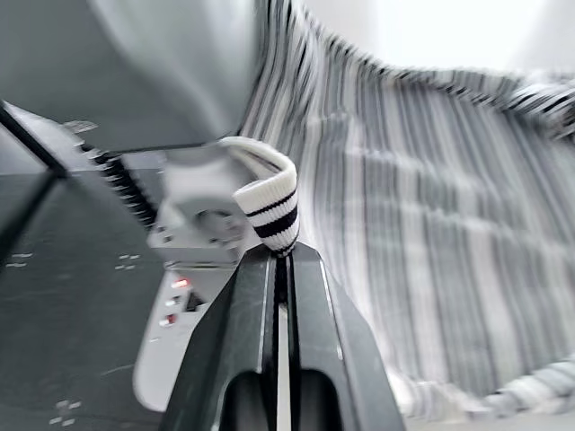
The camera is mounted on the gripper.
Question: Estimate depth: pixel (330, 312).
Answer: Around 6.4 centimetres.

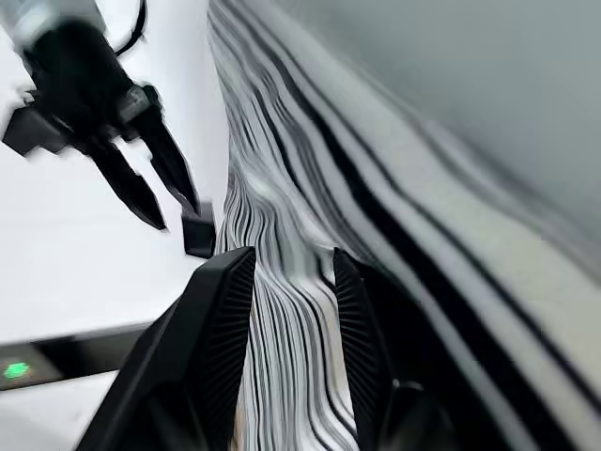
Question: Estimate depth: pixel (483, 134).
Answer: Around 6.3 centimetres.

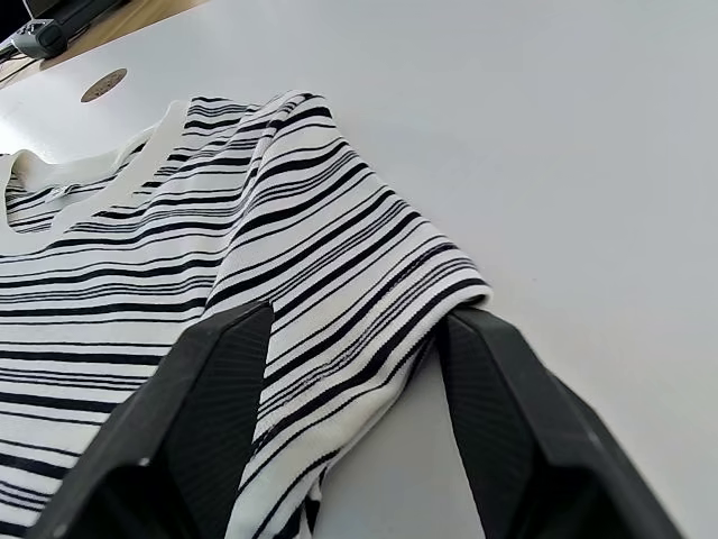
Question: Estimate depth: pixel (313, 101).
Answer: Around 17.0 centimetres.

